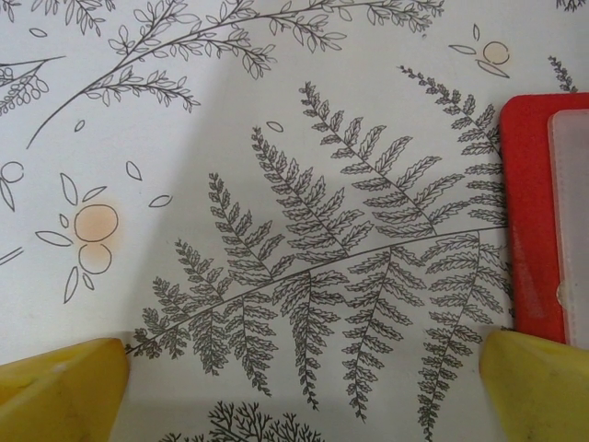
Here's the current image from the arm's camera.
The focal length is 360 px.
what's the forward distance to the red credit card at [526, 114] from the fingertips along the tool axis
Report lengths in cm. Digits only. 3.0
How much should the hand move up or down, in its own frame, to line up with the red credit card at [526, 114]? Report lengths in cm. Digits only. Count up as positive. 5.6
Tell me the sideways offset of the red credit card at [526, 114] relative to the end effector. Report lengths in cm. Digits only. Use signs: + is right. 6.0
